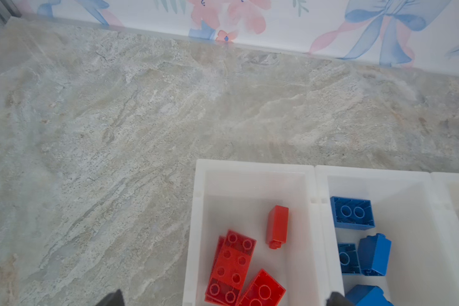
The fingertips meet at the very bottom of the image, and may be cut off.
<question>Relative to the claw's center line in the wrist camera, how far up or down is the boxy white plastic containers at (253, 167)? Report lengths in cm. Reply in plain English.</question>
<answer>Moving 0.5 cm up aligns it.</answer>
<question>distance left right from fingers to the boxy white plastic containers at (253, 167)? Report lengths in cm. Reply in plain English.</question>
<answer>3.2 cm to the right, approximately.</answer>
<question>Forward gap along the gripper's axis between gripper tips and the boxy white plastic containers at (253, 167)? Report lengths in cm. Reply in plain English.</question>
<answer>Estimated 13.5 cm.</answer>
